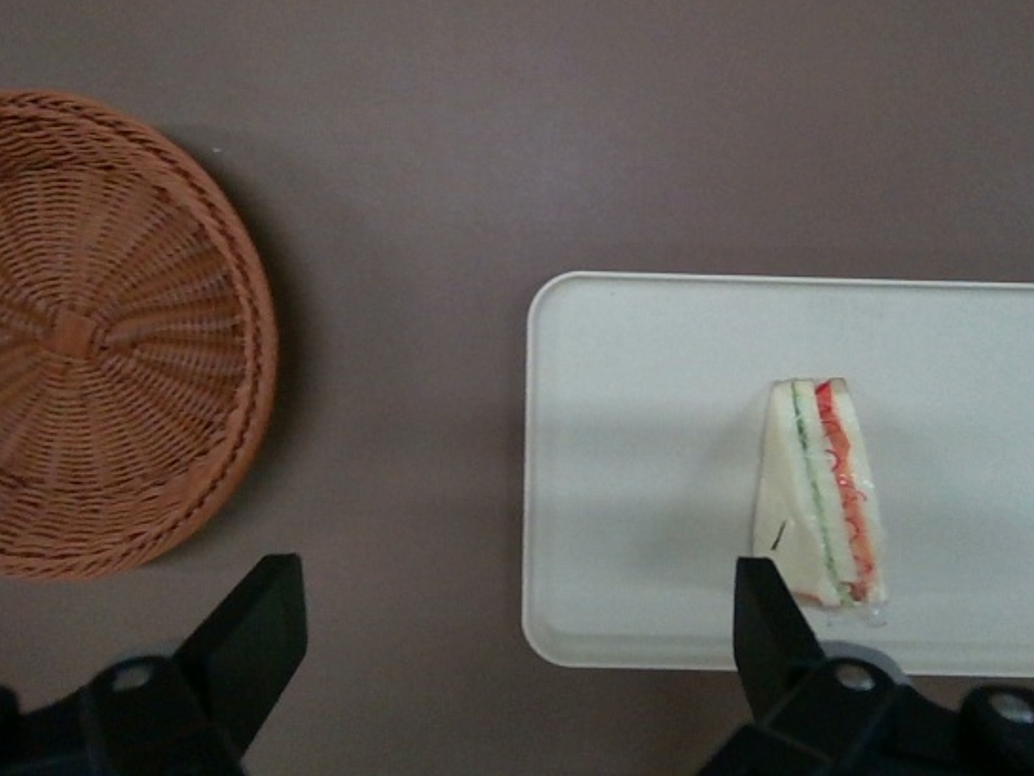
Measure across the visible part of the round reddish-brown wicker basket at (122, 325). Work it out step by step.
True span ≈ 26.9 cm
Opposite edges: (122, 114), (122, 568)
Span in the image = 568 − 114 = 454 px
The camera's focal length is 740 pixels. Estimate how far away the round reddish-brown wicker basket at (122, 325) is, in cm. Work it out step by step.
Distance = focal length × true span / span in the image = 740 × 26.9 / 454 = 43.8 cm
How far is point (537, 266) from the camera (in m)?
0.483
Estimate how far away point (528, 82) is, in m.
0.472
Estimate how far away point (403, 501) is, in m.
0.496
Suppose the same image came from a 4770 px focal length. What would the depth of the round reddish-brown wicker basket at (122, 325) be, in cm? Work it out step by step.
Distance = focal length × true span / span in the image = 4770 × 26.9 / 454 = 282.6 cm
